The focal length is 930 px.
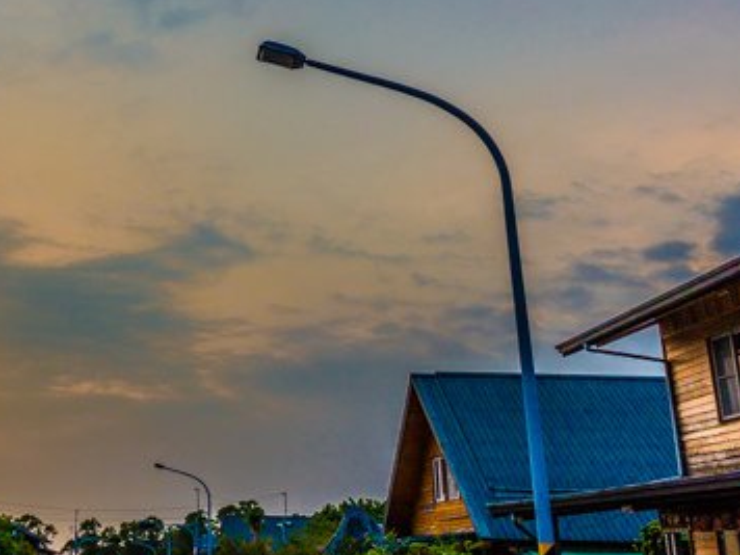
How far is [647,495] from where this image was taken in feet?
47.5

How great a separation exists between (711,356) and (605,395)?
1761cm

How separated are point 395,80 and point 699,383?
852 centimetres

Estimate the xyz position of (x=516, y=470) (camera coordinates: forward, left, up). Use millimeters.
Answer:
(29069, -3870, -5632)

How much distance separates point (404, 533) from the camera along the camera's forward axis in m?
33.1

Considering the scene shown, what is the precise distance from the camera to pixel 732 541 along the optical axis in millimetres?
17715

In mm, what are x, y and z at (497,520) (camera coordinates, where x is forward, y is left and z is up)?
(27038, -3126, -6622)

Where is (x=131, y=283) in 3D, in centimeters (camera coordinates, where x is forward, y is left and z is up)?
(2623, 696, -18)

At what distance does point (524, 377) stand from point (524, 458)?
54.8ft

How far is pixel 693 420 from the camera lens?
18.3 metres

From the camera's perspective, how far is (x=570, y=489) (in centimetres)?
3075

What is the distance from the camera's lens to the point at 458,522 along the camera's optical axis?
94.0 feet

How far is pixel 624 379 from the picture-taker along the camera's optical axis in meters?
35.7

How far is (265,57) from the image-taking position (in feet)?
40.2

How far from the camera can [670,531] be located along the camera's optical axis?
665 inches
